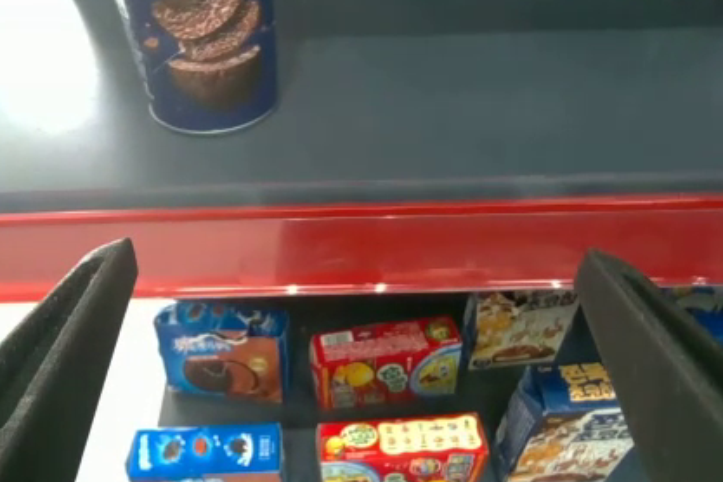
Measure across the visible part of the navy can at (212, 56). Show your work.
Actual span ≈ 6.1 cm
Edges: (136, 56), (274, 56)
Span in pixels = 274 - 136 = 138 px
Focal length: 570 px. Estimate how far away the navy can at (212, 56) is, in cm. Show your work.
Distance from the camera = focal length × actual span / span in pixels = 570 × 6.1 / 138 = 25.2 cm
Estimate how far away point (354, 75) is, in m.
0.296
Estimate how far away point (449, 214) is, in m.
0.235
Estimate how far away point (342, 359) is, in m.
0.557
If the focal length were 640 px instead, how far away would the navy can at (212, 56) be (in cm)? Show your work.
Distance from the camera = focal length × actual span / span in pixels = 640 × 6.1 / 138 = 28.3 cm
